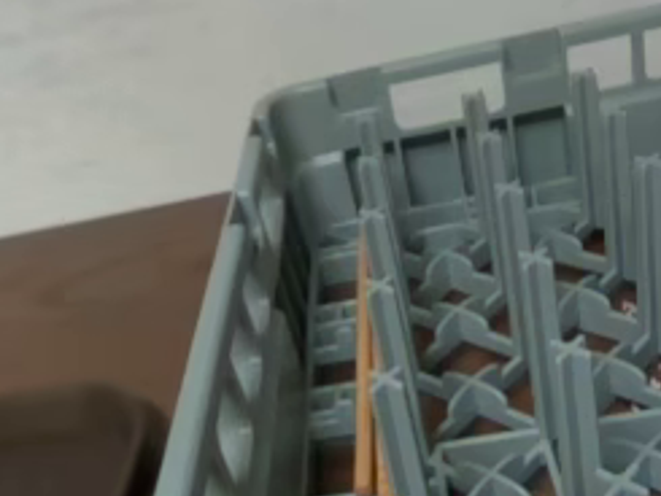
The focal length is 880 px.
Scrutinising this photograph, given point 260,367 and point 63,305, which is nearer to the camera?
point 260,367

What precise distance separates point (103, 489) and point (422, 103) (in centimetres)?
26.0

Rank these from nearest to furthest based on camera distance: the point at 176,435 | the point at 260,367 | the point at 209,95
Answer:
the point at 176,435, the point at 260,367, the point at 209,95

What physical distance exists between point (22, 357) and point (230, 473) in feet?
0.916

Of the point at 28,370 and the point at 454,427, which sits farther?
the point at 28,370

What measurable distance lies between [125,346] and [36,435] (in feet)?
0.246

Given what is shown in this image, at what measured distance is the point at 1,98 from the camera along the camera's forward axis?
0.600 meters

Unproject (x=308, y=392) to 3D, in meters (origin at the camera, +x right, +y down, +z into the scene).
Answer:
(-0.010, 0.063, 0.376)

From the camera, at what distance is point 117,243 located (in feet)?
1.964

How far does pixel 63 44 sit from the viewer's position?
1.908 ft

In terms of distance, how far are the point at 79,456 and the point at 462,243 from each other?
22.1 centimetres

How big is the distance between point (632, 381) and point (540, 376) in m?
0.047

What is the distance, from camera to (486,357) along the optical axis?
385 mm

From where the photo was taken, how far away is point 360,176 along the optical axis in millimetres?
460

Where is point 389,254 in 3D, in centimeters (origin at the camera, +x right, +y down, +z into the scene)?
(2.6, 0.3, 39.4)

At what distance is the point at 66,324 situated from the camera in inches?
20.23

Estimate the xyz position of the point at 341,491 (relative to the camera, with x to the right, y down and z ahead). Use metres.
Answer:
(0.004, 0.095, 0.335)

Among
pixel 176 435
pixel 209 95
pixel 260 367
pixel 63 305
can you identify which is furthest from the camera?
pixel 209 95

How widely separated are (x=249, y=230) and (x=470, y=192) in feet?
0.551

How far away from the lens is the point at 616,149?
0.431 meters

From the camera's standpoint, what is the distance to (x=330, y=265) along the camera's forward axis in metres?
0.471

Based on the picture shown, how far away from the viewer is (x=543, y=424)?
0.320 m

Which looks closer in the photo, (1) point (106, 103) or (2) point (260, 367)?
(2) point (260, 367)
